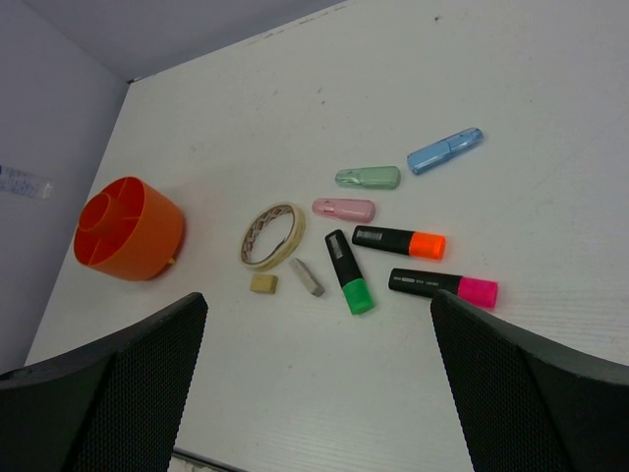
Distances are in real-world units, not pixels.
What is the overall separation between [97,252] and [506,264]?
54.5 cm

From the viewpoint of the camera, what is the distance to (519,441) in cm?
8.3

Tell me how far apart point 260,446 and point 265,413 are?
0.034 meters

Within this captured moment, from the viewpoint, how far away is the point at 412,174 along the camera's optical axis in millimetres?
454

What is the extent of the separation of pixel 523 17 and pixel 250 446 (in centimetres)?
59.3

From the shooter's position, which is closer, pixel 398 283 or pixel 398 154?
pixel 398 283

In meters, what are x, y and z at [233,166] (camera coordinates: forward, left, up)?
(0.619, 0.142, 0.121)

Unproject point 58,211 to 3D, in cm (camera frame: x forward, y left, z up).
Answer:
(81.4, 56.2, 6.4)

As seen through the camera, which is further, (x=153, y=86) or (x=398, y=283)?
(x=153, y=86)

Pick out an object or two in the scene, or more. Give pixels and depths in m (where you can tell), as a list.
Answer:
- tan cube (263, 284): 0.488 m
- band ring (273, 235)

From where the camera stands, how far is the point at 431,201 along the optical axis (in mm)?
429

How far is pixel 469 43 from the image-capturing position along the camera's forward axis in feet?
1.584

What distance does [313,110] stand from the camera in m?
0.577

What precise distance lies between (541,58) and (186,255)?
535 mm

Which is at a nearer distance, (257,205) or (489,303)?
(489,303)

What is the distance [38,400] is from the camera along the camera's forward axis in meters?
0.061

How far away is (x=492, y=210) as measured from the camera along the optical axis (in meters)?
0.392

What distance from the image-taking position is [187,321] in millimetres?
127
